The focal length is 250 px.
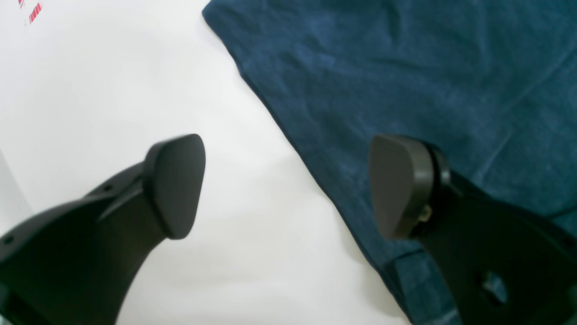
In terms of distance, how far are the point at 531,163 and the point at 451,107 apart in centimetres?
4.6

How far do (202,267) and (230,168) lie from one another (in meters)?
0.110

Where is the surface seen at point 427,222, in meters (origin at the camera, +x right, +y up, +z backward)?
(0.041, -0.018, -0.075)

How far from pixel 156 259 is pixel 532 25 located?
0.322 metres

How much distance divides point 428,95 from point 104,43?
22.8 centimetres

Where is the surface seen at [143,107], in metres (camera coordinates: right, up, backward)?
(-0.118, 0.045, -0.192)

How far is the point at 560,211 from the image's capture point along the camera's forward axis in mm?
117

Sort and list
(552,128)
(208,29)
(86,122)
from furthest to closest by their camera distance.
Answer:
(86,122) > (208,29) > (552,128)

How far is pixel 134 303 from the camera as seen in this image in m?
0.275

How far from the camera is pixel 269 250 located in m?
0.195

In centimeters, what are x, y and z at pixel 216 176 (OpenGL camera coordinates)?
(-6.0, -0.8, -18.9)

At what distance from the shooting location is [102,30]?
0.181 m

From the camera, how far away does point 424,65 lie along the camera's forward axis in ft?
0.409

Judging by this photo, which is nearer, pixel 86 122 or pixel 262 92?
pixel 262 92

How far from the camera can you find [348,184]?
0.154 metres

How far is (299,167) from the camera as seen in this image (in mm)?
163

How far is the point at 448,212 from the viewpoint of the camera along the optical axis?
0.227 feet

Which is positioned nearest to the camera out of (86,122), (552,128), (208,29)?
(552,128)

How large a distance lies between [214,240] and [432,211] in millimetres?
185

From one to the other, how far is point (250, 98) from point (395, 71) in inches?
3.44

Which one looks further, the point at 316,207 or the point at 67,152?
the point at 67,152

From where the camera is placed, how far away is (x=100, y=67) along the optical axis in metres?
0.192

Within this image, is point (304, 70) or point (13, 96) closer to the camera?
point (304, 70)
